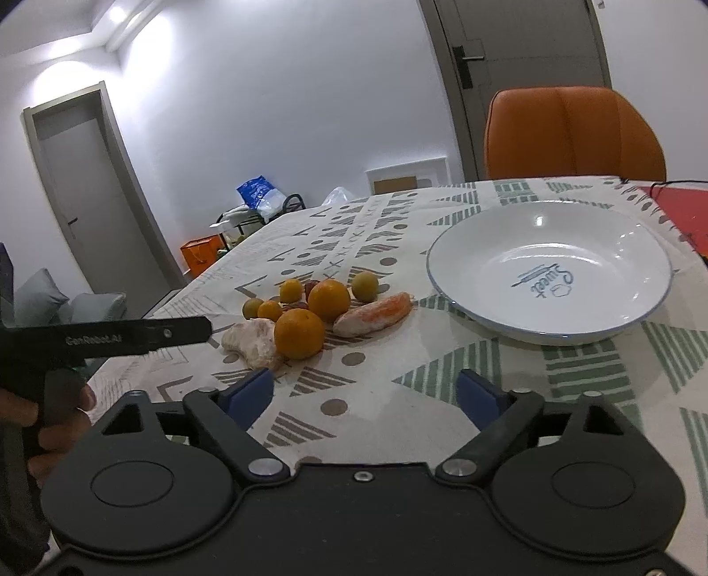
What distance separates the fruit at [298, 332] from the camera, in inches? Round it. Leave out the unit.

10

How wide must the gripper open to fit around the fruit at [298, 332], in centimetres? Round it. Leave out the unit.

4

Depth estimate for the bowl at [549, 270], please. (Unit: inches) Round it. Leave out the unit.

10

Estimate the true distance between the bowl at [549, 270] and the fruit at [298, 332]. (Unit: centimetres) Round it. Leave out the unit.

22

